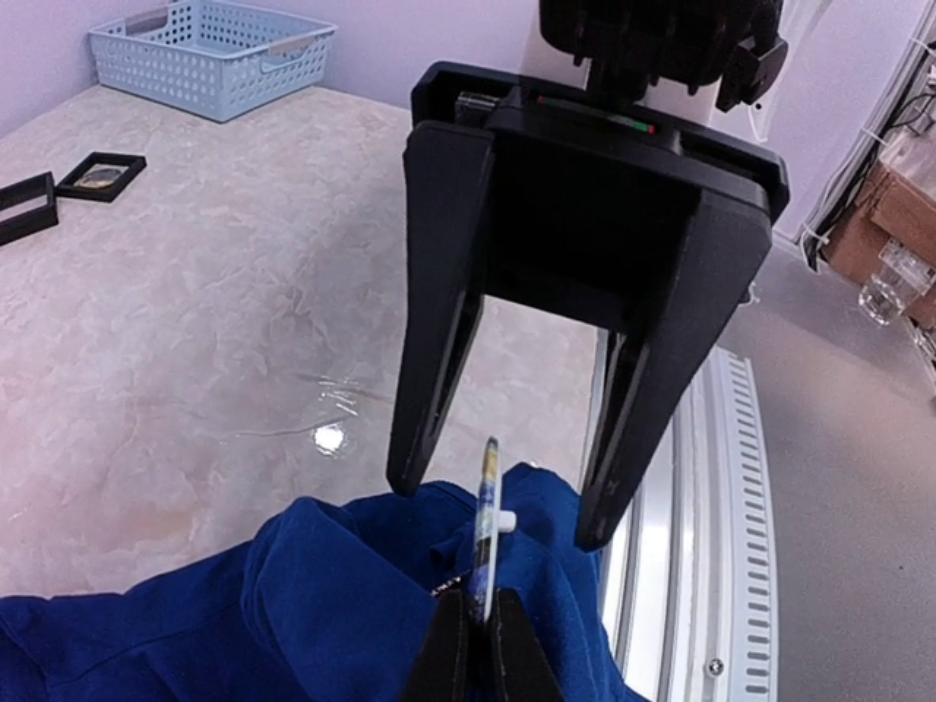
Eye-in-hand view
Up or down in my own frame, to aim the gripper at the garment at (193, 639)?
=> down
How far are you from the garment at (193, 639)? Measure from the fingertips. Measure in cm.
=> 16.6 cm
